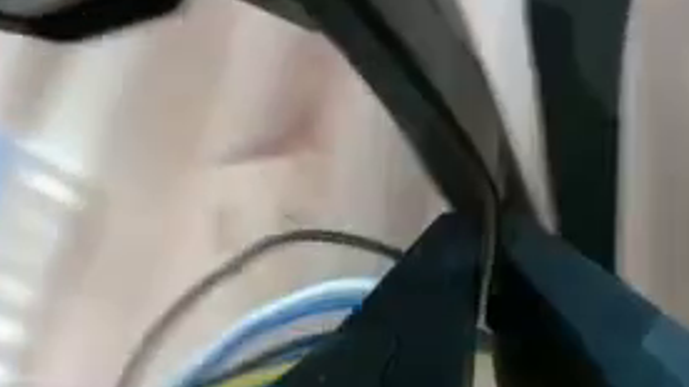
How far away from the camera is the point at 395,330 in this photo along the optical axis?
0.07m

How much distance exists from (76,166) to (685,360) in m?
0.26

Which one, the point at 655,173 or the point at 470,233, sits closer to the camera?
the point at 470,233

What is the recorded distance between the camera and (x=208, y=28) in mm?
293

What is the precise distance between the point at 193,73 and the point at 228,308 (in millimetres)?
96

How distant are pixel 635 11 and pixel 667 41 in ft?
0.05

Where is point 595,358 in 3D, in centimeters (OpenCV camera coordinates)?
(2.1, 1.3, 6.6)

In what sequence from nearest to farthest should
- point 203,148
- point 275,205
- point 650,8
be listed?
1. point 650,8
2. point 275,205
3. point 203,148

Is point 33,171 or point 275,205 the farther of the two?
point 33,171

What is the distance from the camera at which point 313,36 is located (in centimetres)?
26.1

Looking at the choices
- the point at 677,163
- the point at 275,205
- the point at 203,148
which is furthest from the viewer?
the point at 203,148

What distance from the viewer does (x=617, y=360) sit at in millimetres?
65

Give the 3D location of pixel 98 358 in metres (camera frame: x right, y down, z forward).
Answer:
(-0.069, 0.046, 0.239)

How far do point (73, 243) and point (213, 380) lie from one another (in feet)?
0.27

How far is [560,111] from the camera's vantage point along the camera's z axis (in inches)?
4.54

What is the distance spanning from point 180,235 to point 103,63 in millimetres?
103

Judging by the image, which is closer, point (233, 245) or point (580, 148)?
point (580, 148)

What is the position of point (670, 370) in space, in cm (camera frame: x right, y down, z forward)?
(2.6, 1.4, 6.3)

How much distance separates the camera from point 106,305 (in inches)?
9.79

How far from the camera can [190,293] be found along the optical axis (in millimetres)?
233

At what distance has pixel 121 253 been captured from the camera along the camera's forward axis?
25.7cm

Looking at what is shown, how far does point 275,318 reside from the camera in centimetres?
21.4

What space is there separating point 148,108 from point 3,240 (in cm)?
6.7
